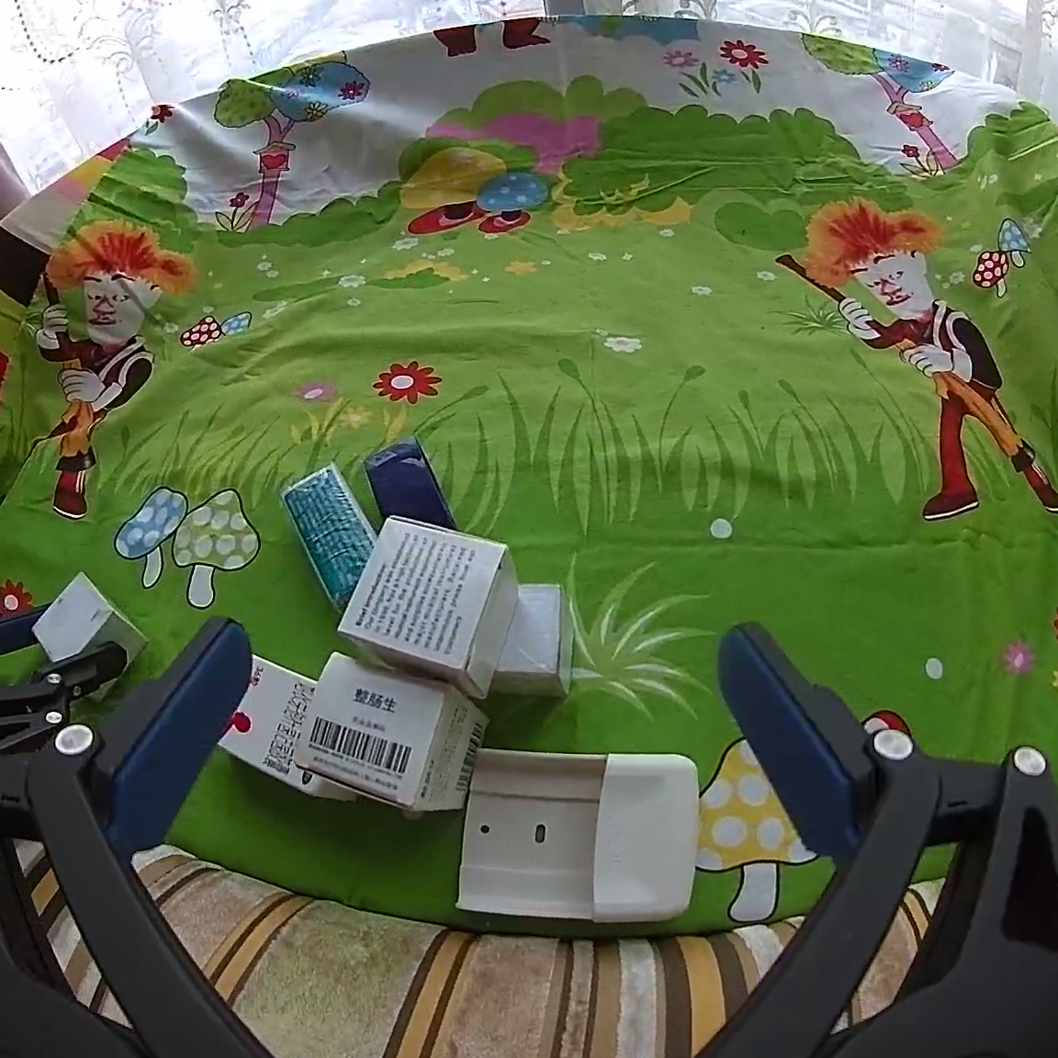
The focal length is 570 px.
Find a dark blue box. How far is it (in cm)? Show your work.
Location: (410, 488)
Endpoints: (377, 507), (437, 481)
Size in the image = sqrt((437 - 377)^2 + (507 - 481)^2) = 65 px
Actual size: about 3.0 cm
Depth = focal length * actual size / size in the image = 570 * 3.0 / 65 = 26.3 cm
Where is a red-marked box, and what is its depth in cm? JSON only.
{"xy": [272, 722], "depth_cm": 18.0}
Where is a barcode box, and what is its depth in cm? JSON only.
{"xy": [387, 731], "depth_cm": 14.5}
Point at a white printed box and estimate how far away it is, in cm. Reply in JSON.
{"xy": [428, 602], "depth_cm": 15.6}
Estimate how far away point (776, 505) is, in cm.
23.8
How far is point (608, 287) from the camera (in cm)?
34.7
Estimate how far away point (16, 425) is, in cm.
31.6
